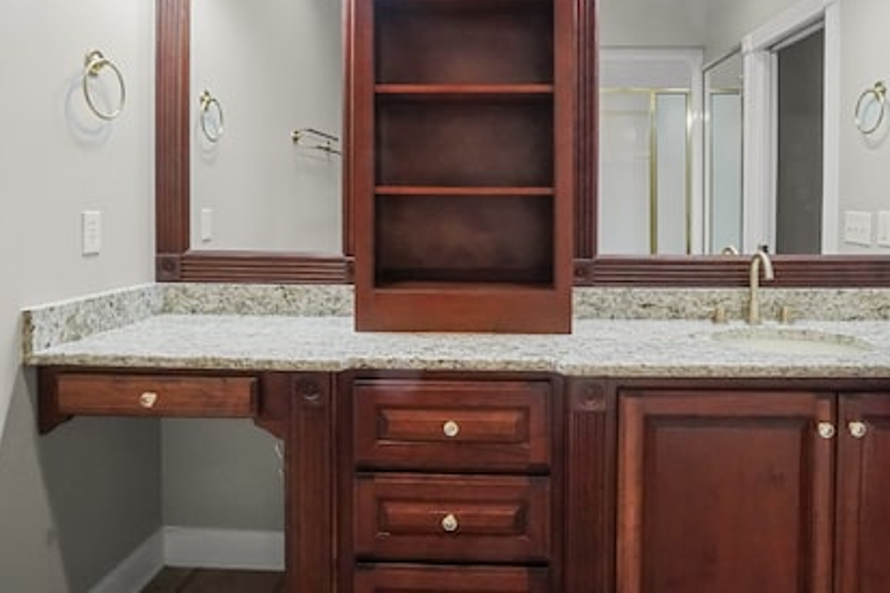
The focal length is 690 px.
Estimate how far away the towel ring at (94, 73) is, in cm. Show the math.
Opposite edges: (97, 49), (110, 121)
Real size ≈ 19.4 cm
Size in the image = sqrt((110 - 97)^2 + (121 - 49)^2) = 73 px
Distance = focal length * real size / size in the image = 690 * 19.4 / 73 = 183.4 cm
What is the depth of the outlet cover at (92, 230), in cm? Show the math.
Opposite edges: (91, 210), (91, 256)
Real size ≈ 12.4 cm
Size in the image = 256 - 210 = 46 px
Distance = focal length * real size / size in the image = 690 * 12.4 / 46 = 186.0 cm
